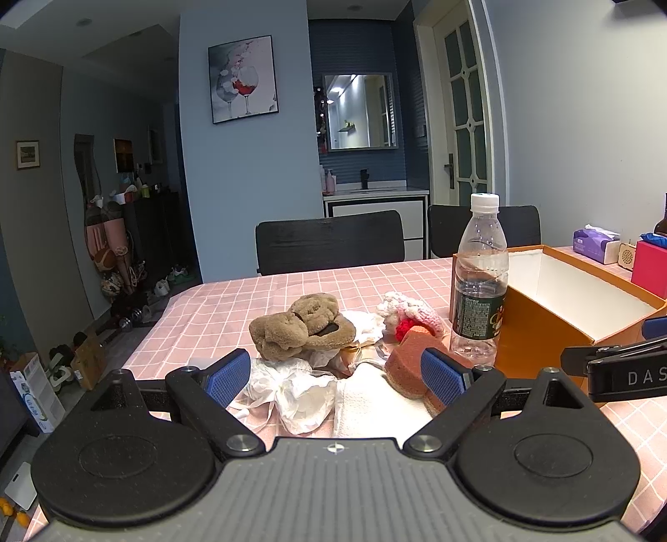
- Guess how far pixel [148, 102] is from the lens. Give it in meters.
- About 3.077 m
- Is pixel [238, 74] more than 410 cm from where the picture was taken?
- No
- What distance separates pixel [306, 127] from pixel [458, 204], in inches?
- About 45.8 in
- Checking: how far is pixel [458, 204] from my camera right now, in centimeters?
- About 201.2 cm
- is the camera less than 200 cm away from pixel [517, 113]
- Yes
